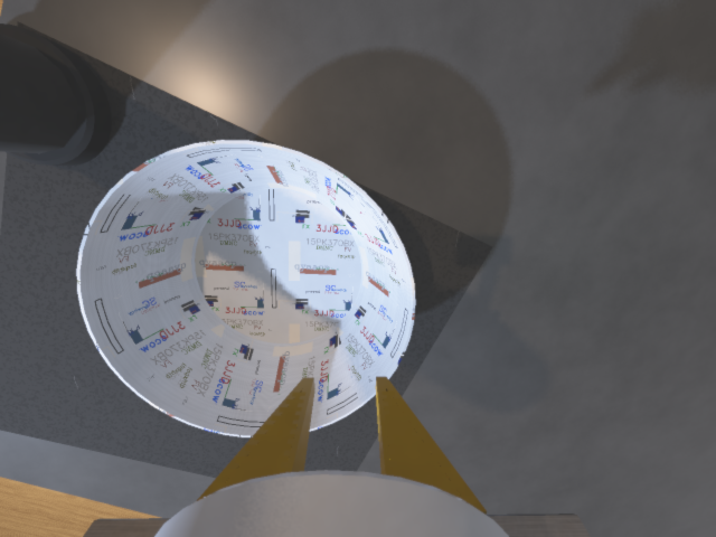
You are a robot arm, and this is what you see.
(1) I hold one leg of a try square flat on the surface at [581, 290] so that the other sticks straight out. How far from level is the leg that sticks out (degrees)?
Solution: 90
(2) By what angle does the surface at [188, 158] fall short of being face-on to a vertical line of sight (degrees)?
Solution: 77
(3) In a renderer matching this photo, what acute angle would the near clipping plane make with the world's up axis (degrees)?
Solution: 71
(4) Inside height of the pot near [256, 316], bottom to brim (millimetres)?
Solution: 87
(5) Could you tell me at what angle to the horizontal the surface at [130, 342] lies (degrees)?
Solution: 74
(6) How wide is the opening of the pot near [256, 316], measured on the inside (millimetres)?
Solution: 217
